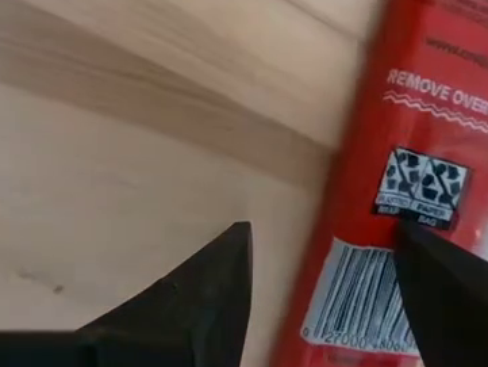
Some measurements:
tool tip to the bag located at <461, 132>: 4cm
